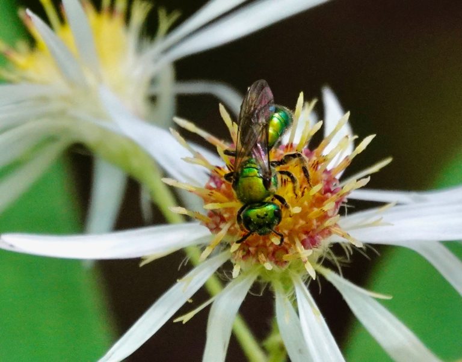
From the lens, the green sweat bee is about 5cm away.
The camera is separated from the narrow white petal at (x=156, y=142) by 6cm.
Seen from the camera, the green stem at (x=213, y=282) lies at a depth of 5cm.
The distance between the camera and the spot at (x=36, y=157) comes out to 6cm.
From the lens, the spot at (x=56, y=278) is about 7cm away.
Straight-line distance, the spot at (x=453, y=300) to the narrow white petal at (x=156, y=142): 2cm.
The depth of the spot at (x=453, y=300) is 6cm.
